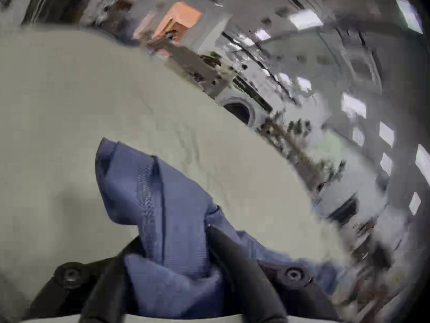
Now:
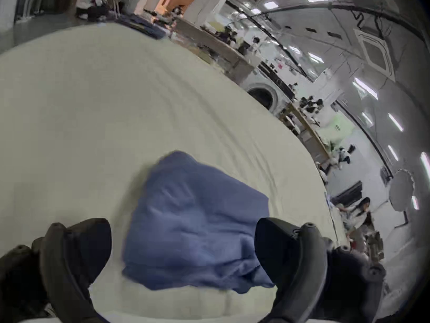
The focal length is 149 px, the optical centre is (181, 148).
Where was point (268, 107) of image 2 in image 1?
[246, 122]
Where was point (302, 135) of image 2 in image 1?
[292, 158]
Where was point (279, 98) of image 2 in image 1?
[257, 112]
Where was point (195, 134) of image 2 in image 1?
[96, 91]
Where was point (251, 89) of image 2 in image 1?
[227, 103]
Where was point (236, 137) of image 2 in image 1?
[154, 108]
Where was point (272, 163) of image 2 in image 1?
[209, 145]
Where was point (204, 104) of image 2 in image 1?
[130, 83]
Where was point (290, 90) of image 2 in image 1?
[268, 105]
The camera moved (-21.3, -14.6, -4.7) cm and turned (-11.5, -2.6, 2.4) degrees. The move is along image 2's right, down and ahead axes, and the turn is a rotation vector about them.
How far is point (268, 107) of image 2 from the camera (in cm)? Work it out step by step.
In image 1: (246, 122)
Lens distortion: too large to triangulate
Depth ≈ 147.2 cm
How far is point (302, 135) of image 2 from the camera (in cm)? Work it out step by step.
In image 1: (292, 158)
Lens distortion: too large to triangulate
Depth ≈ 396.1 cm
